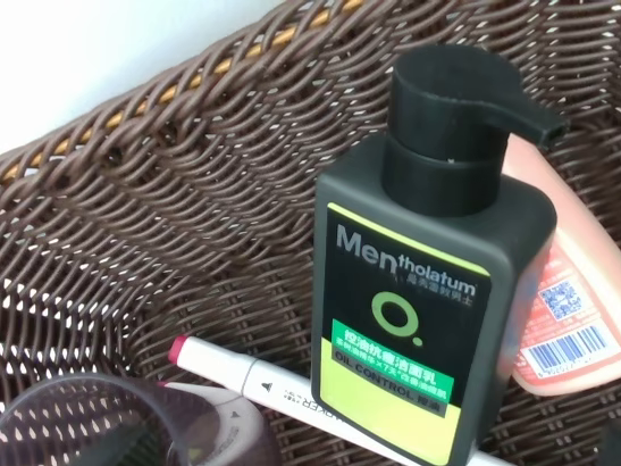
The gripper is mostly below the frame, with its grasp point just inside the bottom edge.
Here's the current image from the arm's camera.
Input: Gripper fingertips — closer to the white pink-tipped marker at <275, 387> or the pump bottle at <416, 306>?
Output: Looks like the pump bottle.
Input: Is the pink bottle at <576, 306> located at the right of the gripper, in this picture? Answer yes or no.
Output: Yes
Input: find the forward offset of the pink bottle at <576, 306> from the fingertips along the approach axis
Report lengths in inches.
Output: Still 3.6 inches.
